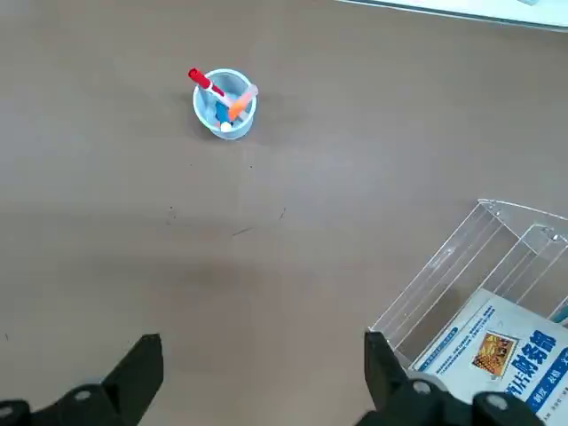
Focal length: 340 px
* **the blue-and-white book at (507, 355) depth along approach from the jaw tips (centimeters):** 28
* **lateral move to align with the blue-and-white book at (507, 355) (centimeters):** right: 30
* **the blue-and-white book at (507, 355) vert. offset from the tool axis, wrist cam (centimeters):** down: 17
